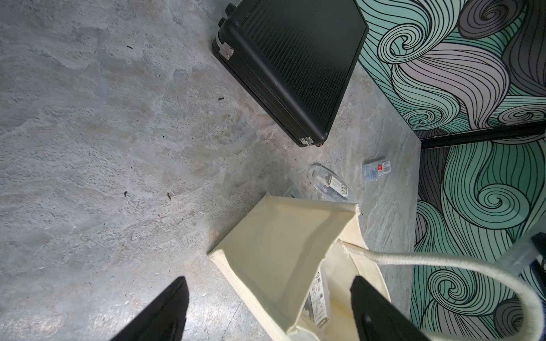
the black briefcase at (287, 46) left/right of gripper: right
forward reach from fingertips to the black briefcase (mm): 257
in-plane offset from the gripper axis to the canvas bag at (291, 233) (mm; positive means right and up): (23, -60)
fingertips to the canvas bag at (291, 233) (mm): 116
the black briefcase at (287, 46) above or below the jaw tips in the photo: above
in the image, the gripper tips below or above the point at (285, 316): above
